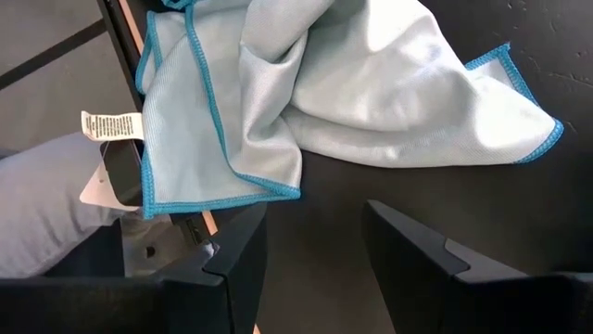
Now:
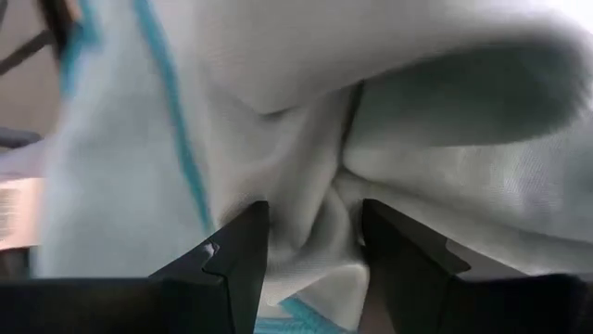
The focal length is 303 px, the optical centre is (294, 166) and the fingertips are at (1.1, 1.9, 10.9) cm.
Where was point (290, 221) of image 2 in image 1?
[262, 121]
